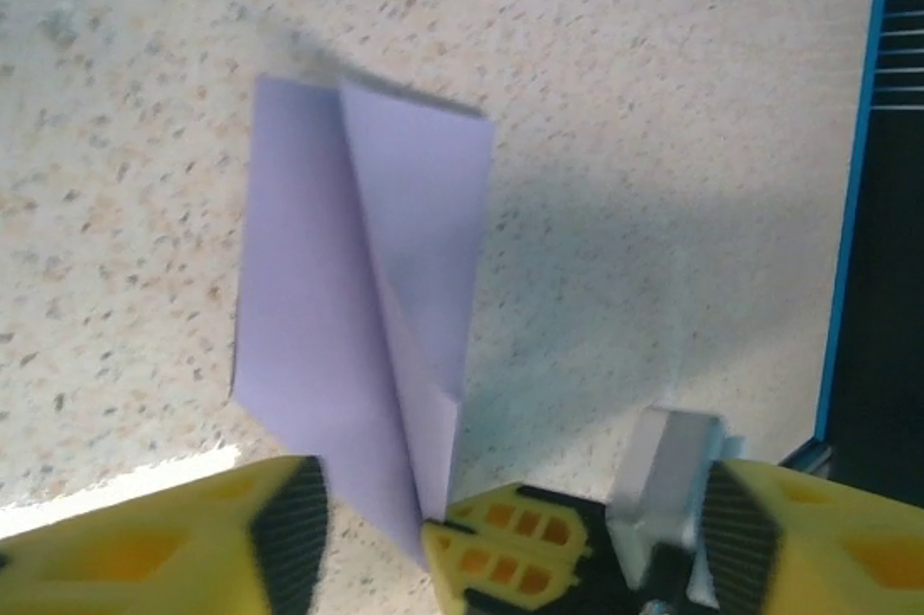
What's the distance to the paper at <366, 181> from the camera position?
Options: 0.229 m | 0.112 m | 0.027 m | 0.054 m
0.229 m

